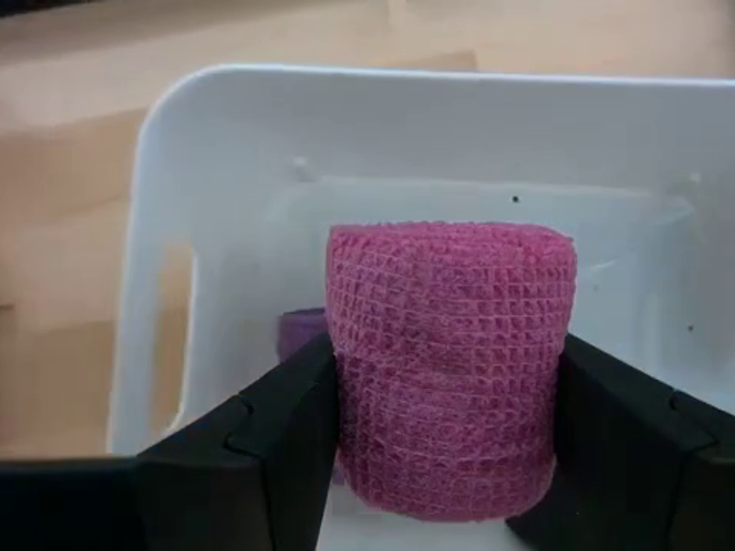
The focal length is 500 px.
Operator: Tell me: the point at (x=371, y=470) or the point at (x=617, y=485), which is nearer the camera? Reply in plain English.
Robot: Looks like the point at (x=617, y=485).
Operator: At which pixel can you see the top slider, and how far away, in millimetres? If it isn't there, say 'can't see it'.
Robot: can't see it
Operator: Work out how far the pink roll located at (x=449, y=366) is from the point at (x=293, y=381). [millimetres] Reply in plain English. If it isn't there, say 'can't see it'.
Robot: The distance is about 26 mm.
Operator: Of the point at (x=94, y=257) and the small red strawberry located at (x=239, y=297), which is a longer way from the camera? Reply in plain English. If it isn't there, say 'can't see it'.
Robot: can't see it
